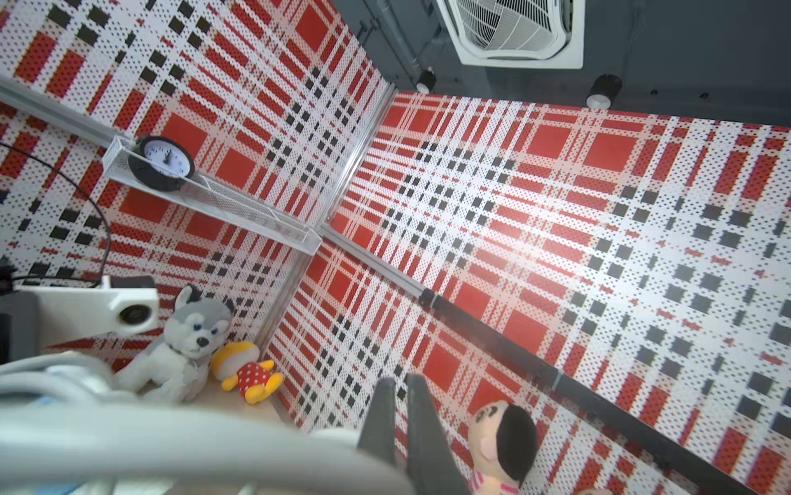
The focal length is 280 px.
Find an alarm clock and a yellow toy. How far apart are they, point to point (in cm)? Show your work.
Alarm clock: at (163, 174), depth ≈ 49.7 cm
Yellow toy: at (235, 366), depth ≈ 72.5 cm
Gap in the image plane ≈ 41.7 cm
Depth gap = 72.5 - 49.7 = 22.8 cm
Distance = √(gap in the image plane² + depth gap²) = √(41.7² + 22.8²) = 47.5 cm
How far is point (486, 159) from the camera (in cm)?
67.4
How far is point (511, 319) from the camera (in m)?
0.551
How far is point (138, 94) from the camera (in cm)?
51.3
